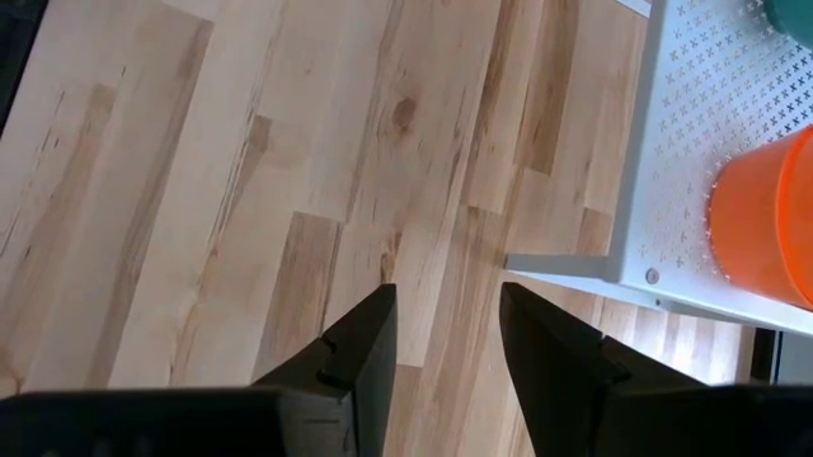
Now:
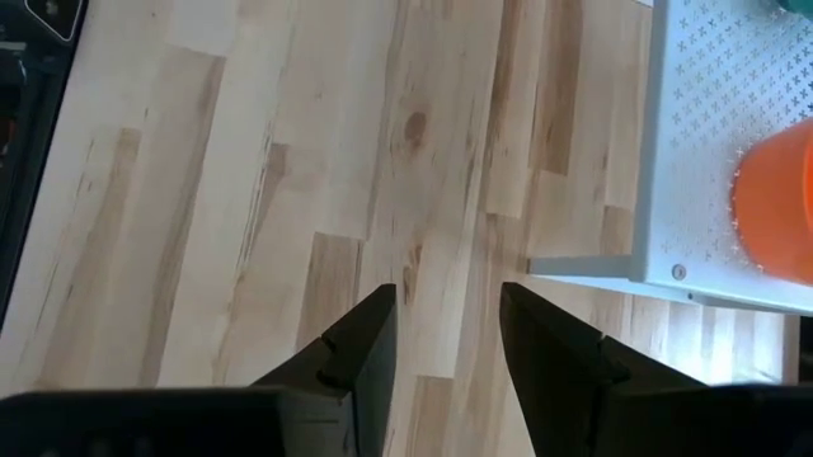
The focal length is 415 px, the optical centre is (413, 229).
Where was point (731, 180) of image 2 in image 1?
[708, 192]
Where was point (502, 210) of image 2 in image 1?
[484, 204]
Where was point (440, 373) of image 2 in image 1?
[409, 362]
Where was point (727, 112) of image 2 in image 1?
[710, 124]
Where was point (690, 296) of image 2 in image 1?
[657, 302]
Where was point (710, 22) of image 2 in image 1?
[702, 34]
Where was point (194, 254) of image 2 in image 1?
[166, 223]
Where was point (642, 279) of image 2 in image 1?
[617, 281]
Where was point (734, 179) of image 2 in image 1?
[712, 191]
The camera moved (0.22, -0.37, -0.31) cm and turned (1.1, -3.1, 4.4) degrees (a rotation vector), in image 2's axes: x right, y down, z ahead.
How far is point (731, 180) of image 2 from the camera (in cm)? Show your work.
In image 1: (708, 192)
Lens distortion: small
With the camera's turn undone = (708, 192) rotated by (-1.1, 3.1, -4.4) degrees = (739, 174)
Shift in x = 739 - 731 = 8 px, too small to triangulate
Depth: about 26.1 cm
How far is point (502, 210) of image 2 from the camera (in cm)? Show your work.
In image 1: (484, 204)
Lens distortion: small
With the camera's turn undone = (484, 204) rotated by (-1.1, 3.1, -4.4) degrees = (505, 205)
Shift in y = 205 - 210 = -5 px, too small to triangulate
Depth: about 37.0 cm
